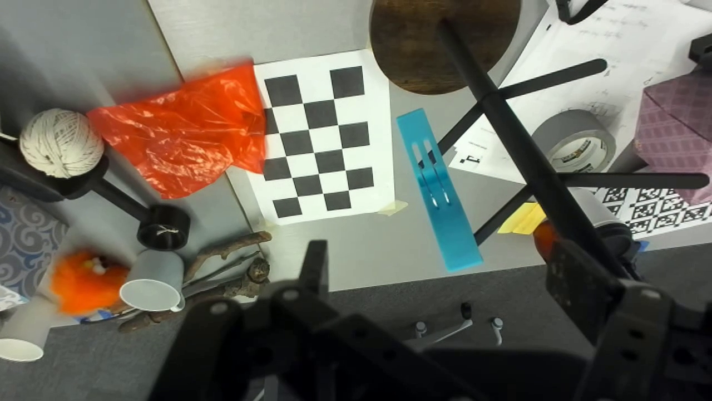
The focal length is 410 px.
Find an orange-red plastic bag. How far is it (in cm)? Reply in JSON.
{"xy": [189, 132], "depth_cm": 51.3}
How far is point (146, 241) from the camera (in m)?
0.61
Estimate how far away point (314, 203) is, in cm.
64.8
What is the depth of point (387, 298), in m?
2.03
